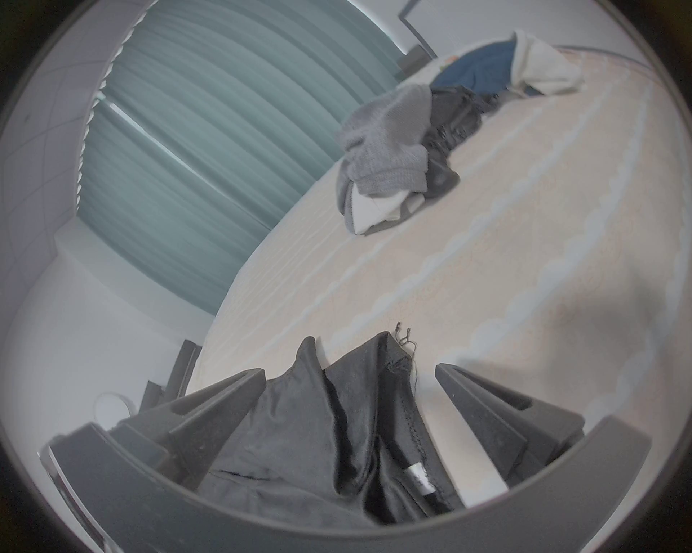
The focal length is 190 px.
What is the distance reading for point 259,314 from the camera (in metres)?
0.425

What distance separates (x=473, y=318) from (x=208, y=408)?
5.83 inches

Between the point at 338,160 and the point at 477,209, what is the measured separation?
1.365 meters

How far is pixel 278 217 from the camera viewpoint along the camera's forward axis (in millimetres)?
1489

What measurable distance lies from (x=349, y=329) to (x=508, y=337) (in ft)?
0.455

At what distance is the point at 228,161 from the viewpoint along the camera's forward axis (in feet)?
3.748

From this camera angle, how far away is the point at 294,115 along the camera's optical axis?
1014mm

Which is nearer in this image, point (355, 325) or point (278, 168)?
point (355, 325)

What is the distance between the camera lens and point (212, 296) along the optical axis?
6.570ft

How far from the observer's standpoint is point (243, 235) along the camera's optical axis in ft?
5.084

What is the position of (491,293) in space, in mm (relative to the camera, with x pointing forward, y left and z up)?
(107, -99, -12)

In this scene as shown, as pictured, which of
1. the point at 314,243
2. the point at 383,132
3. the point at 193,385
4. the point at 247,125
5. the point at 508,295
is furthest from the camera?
the point at 247,125

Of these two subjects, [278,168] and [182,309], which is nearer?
[278,168]

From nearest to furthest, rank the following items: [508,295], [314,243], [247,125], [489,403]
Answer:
1. [489,403]
2. [508,295]
3. [314,243]
4. [247,125]

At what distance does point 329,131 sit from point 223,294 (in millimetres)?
2036

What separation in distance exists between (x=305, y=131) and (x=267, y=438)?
60.54 inches

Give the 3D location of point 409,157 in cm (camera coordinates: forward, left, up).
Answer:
(16.8, -6.7, 12.3)

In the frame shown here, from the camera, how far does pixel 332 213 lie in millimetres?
449

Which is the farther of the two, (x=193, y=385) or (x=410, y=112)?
(x=193, y=385)

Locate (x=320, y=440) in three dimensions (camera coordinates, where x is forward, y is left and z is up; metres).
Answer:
(0.127, 0.021, -0.139)

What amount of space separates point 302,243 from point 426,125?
0.379 m

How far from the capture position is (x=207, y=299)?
6.647ft

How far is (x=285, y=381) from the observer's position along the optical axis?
0.670ft
